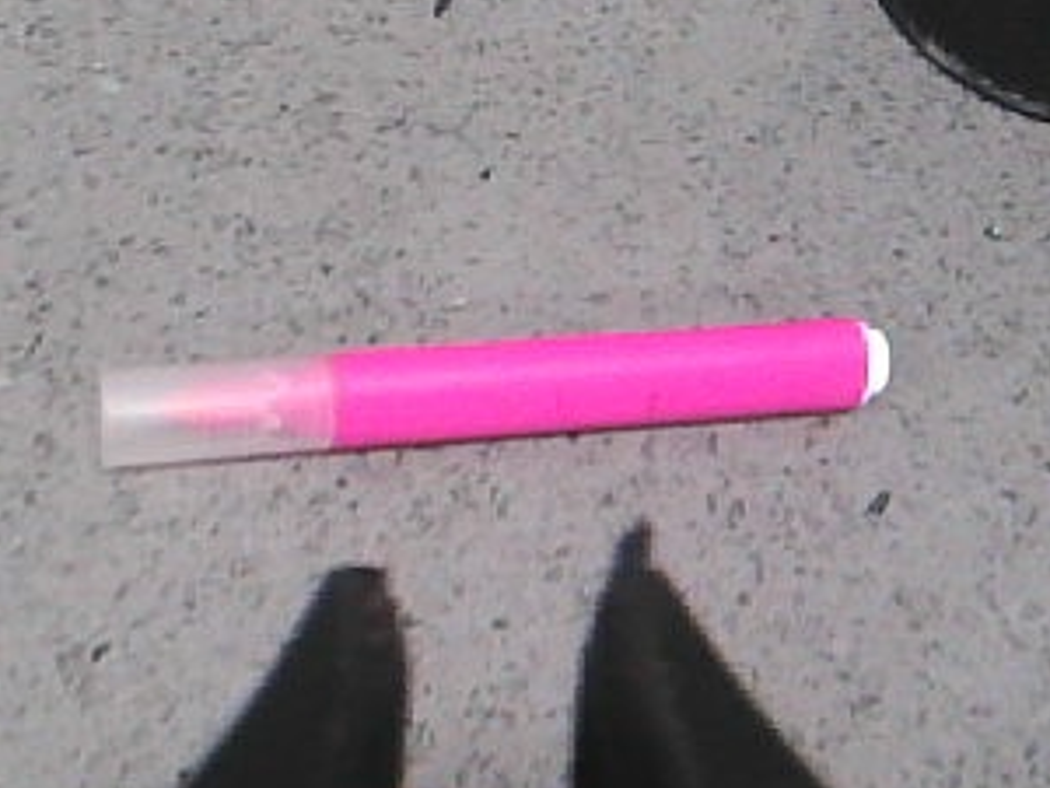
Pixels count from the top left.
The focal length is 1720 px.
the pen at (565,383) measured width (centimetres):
1.5
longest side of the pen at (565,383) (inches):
5.1
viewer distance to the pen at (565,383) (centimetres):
27.7
